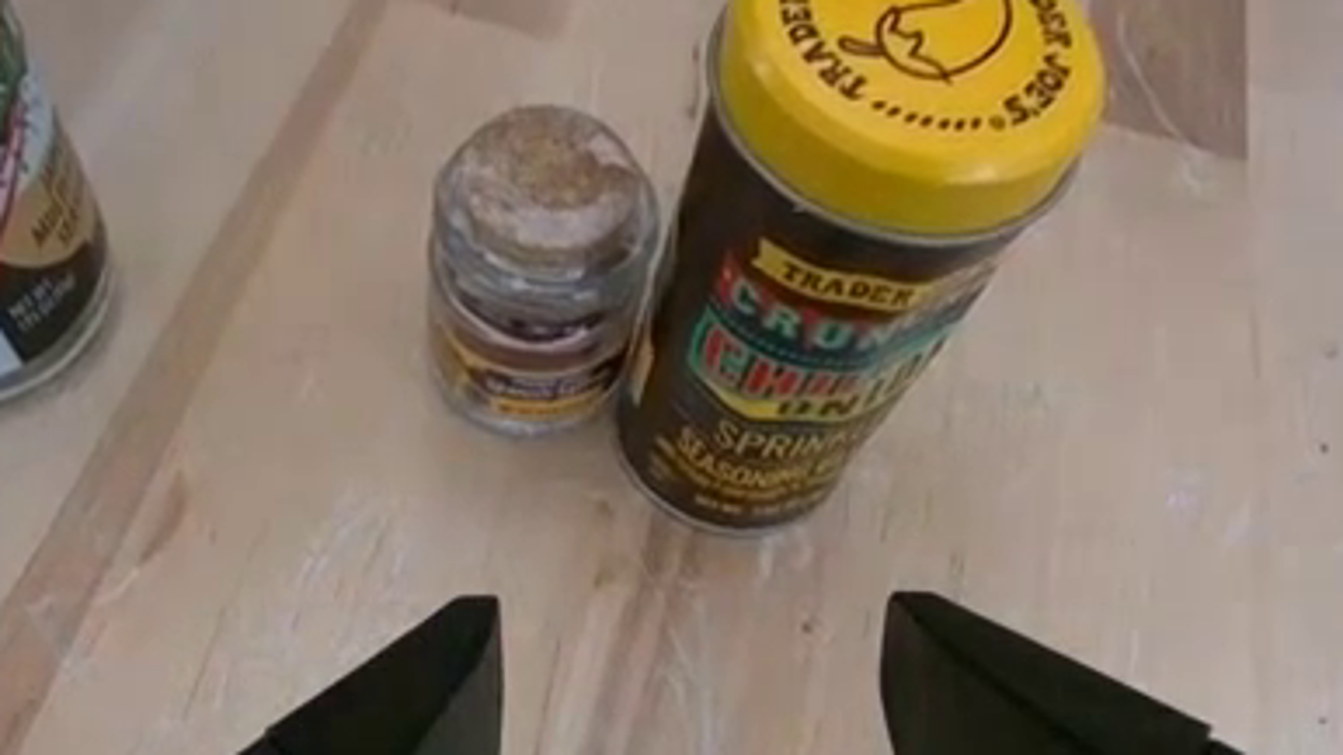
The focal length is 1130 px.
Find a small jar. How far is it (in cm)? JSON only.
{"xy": [541, 227], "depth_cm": 18.6}
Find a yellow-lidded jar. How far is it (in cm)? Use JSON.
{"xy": [906, 81], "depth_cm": 13.6}
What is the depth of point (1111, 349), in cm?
25.9
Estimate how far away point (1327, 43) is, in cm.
31.1
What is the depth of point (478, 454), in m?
0.231
